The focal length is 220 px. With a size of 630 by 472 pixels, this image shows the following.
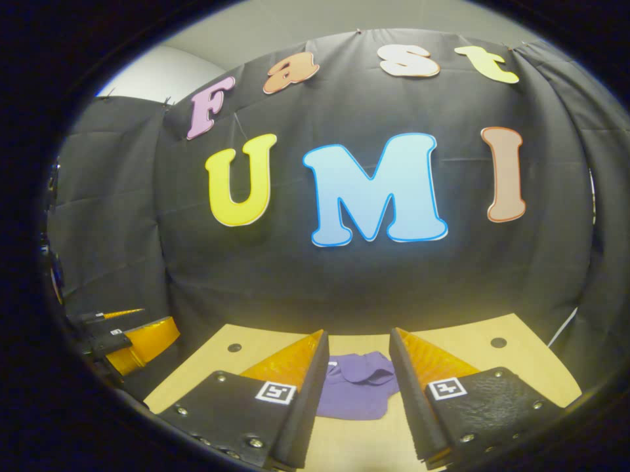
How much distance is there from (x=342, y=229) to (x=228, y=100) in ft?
2.63

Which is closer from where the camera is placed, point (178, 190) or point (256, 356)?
point (256, 356)

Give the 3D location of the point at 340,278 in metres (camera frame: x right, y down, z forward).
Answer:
(0.072, 0.138, 0.590)

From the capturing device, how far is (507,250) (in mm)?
426

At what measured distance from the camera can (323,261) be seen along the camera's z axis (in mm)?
598

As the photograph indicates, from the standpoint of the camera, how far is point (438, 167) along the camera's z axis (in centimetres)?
44.9

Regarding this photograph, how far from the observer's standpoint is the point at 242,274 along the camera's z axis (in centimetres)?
70.3

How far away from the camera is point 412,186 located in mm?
468

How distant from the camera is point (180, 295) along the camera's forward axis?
2.640 ft

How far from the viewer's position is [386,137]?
1.592 ft

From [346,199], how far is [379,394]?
55.4 cm

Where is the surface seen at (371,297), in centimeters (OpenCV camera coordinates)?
(16.1, 20.4, 57.4)

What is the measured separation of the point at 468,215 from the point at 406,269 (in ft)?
0.79

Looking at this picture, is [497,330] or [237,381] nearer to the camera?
[237,381]

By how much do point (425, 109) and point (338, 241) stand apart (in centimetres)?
50.3

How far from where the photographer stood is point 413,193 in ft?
1.54

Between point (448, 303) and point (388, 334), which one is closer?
point (448, 303)
